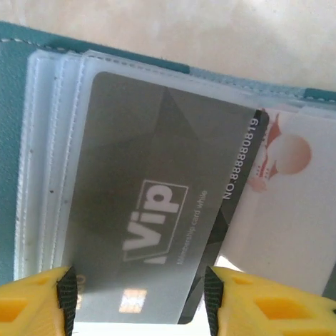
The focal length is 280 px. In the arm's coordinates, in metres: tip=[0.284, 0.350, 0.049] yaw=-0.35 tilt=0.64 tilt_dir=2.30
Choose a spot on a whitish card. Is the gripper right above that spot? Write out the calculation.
Whitish card: at (296, 207)
Going straight down, the gripper lands at: (145, 276)
Gap right in the picture ≈ 0.042 m
Gap up in the picture ≈ 0.026 m
Picture right, in the arm's axes = (cos(yaw), sin(yaw)) = (cos(-0.35), sin(-0.35)) = (0.939, -0.343)
Picture up, in the arm's axes = (-sin(yaw), cos(yaw)) = (0.343, 0.939)
Move = gap right * picture right + gap up * picture up = 0.042 * (0.939, -0.343) + 0.026 * (0.343, 0.939) = (0.048, 0.010) m
New position = tip + move = (0.284, 0.350) + (0.048, 0.010) = (0.332, 0.360) m
Length of the move = sqrt(0.048^2 + 0.010^2) = 0.049 m
Lined up (within 0.02 m)? 0.049 >= 0.02, so no
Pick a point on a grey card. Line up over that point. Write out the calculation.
Grey card: at (146, 200)
Going straight down, the gripper lands at: (145, 276)
Gap right in the picture ≈ 0.003 m
Gap up in the picture ≈ 0.029 m
Picture right, in the arm's axes = (cos(yaw), sin(yaw)) = (cos(-0.35), sin(-0.35)) = (0.939, -0.343)
Picture up, in the arm's axes = (-sin(yaw), cos(yaw)) = (0.343, 0.939)
Move = gap right * picture right + gap up * picture up = 0.003 * (0.939, -0.343) + 0.029 * (0.343, 0.939) = (0.013, 0.026) m
New position = tip + move = (0.284, 0.350) + (0.013, 0.026) = (0.297, 0.376) m
Length of the move = sqrt(0.013^2 + 0.026^2) = 0.029 m
Lined up to begin with (within 0.02 m)? 0.029 >= 0.02, so no
